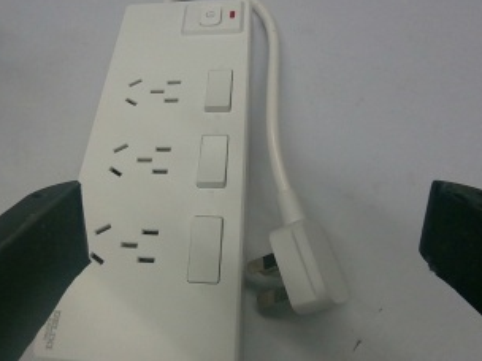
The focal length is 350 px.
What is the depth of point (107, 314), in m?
0.145
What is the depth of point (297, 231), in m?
0.140
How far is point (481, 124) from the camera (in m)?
0.190
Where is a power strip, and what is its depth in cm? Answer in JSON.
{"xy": [149, 307], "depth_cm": 14.4}
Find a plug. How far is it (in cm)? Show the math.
Pixel: (303, 260)
Edges: (280, 228), (308, 312)
Size in pixels = √((308 − 280)² + (312 − 228)²) = 89 px
Real size ≈ 3.4 cm
Distance from the camera = focal length × real size ÷ size in pixels = 350 × 3.4 ÷ 89 = 13.4 cm
